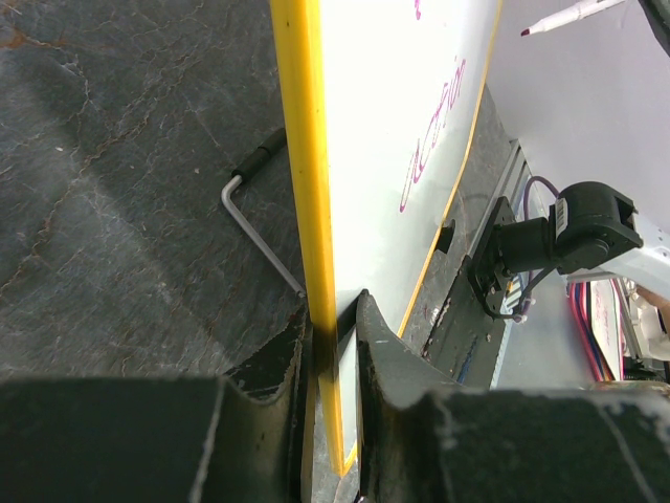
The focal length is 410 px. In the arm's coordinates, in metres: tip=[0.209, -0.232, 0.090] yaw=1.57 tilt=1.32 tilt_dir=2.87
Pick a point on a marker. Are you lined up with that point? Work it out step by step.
Marker: at (550, 21)
Spot straight below the gripper: (212, 330)
Gap right in the picture ≈ 0.120 m
Gap up in the picture ≈ 0.185 m
Picture right, in the arm's axes = (cos(yaw), sin(yaw)) = (cos(1.57), sin(1.57)) = (0.001, 1.000)
Picture up, in the arm's axes = (-sin(yaw), cos(yaw)) = (-1.000, 0.001)
Move = gap right · picture right + gap up · picture up = 0.120 · (0.001, 1.000) + 0.185 · (-1.000, 0.001) = (-0.185, 0.120) m
New position = tip + move = (0.209, -0.232) + (-0.185, 0.120) = (0.024, -0.112) m
Length of the move = √((-0.185)² + 0.120²) = 0.221 m
Lined up (within 0.02 m)? 0.221 ≥ 0.02, so no
